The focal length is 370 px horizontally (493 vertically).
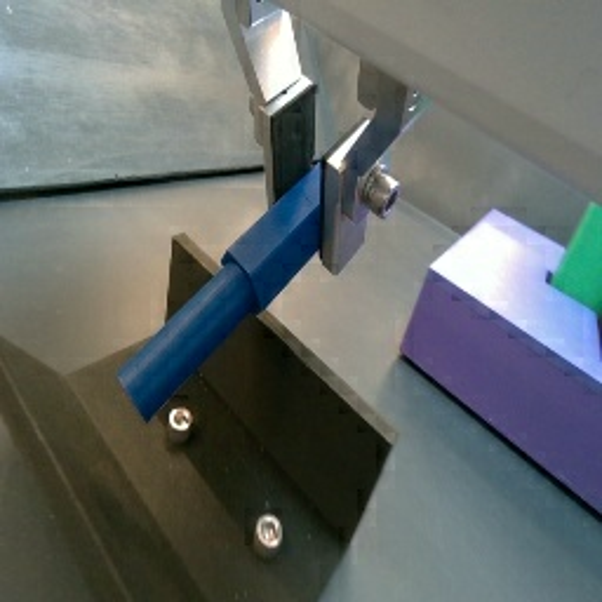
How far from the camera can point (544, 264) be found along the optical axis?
0.31 m

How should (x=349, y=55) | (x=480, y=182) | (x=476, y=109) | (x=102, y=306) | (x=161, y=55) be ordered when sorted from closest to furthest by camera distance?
(x=476, y=109) → (x=102, y=306) → (x=161, y=55) → (x=480, y=182) → (x=349, y=55)

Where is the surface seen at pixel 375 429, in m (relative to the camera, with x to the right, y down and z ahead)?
(0.028, 0.033, 0.125)

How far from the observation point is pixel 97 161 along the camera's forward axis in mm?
290

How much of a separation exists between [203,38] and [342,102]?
238mm

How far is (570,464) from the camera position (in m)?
0.20

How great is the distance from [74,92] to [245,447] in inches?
10.35

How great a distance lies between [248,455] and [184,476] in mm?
27

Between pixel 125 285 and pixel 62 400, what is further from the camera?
pixel 125 285

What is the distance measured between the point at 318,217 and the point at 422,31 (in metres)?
0.07

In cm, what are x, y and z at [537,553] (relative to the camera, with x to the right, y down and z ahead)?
(11.6, 9.1, 17.4)

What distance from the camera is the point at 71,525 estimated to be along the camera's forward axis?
0.295 ft

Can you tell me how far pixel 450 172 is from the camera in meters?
0.49

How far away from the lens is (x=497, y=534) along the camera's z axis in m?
0.17

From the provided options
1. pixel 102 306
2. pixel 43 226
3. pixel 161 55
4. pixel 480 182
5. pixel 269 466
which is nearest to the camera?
pixel 269 466

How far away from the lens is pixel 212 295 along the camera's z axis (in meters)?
0.12

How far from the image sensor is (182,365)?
0.12 metres

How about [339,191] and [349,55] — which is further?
[349,55]

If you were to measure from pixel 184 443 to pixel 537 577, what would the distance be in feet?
0.54

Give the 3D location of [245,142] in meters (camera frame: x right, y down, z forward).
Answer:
(-0.056, -0.137, 0.422)

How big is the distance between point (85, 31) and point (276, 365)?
0.978 ft

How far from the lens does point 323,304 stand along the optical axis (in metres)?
0.27

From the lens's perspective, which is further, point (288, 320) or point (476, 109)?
point (288, 320)
